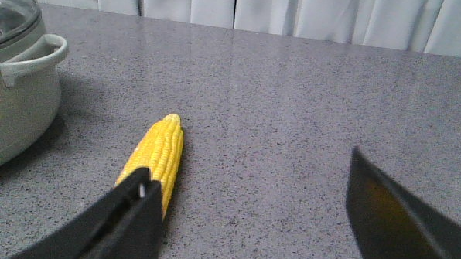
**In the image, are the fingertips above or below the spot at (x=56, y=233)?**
above

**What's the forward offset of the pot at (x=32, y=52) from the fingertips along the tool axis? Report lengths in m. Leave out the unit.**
0.265

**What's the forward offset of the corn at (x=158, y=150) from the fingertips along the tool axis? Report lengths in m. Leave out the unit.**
0.232

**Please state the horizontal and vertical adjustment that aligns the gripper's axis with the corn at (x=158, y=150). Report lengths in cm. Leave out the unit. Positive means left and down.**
(9.0, 12.0)

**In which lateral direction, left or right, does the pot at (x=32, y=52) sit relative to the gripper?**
left

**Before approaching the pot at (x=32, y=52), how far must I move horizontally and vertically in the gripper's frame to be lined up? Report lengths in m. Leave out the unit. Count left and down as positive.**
(0.213, 0.030)

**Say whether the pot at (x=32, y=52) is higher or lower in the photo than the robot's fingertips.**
higher

